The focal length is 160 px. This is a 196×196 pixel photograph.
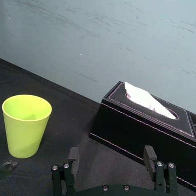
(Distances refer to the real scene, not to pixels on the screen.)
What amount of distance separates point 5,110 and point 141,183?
24.3cm

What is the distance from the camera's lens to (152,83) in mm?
638

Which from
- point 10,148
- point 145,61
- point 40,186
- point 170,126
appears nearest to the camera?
point 40,186

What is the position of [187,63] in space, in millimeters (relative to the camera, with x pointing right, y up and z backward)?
(321, 123, -571)

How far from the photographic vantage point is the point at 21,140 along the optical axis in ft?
0.73

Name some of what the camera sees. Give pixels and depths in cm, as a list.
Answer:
- yellow-green cup (26, 124): 20.5 cm

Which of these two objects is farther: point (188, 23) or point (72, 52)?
point (72, 52)

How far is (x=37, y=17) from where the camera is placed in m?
0.72

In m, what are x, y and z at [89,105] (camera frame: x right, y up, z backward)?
(-0.022, -0.022, -0.436)

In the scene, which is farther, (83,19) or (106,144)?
(83,19)

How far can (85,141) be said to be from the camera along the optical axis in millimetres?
318

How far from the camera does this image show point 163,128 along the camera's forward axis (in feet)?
0.87

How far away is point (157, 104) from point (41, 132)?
217mm

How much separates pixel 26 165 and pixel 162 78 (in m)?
0.55

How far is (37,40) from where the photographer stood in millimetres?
759

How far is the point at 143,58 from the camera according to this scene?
61.9 cm

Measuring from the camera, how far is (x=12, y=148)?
0.774 ft

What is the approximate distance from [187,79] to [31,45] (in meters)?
0.70
